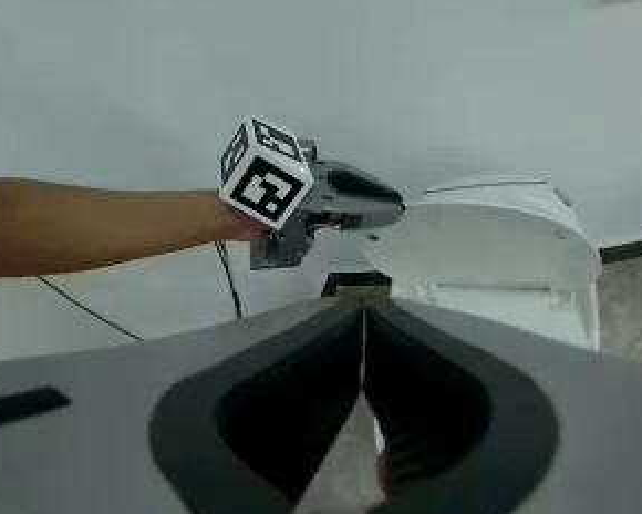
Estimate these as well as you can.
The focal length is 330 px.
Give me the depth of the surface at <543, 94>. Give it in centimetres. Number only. 61.2
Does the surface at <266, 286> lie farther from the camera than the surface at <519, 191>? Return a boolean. true
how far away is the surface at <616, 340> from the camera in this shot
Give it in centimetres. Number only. 82.5
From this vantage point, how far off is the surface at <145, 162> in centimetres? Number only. 72.8
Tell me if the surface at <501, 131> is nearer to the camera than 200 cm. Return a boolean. true
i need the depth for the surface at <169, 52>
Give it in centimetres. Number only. 75.0
